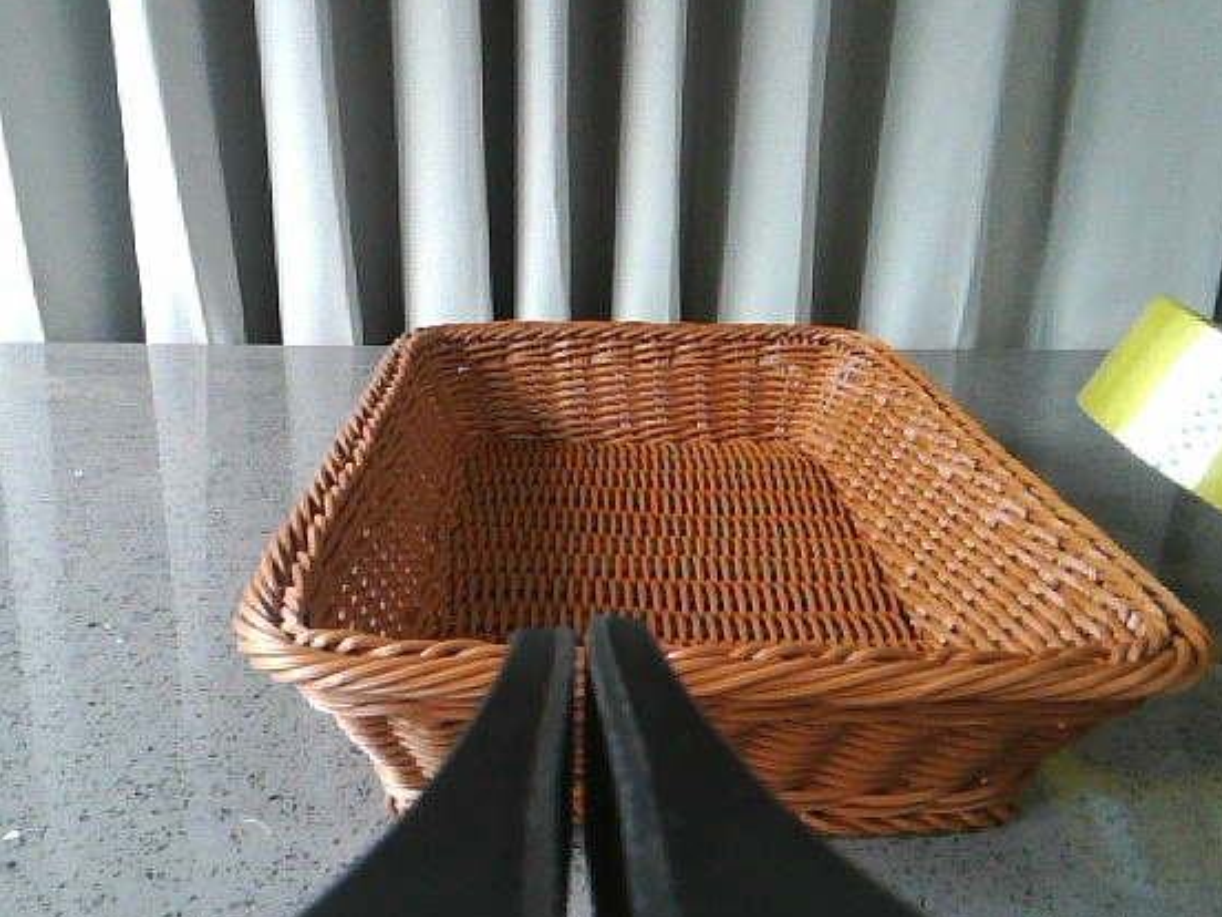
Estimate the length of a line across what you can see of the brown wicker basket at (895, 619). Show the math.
True span ≈ 24.6 cm
Edges: (273, 545), (1177, 601)
Apparent span = √((1177 − 273)² + (601 − 545)²) = 906 px
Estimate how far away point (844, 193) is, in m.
0.768
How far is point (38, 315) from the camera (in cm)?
74.2
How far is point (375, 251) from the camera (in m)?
0.771
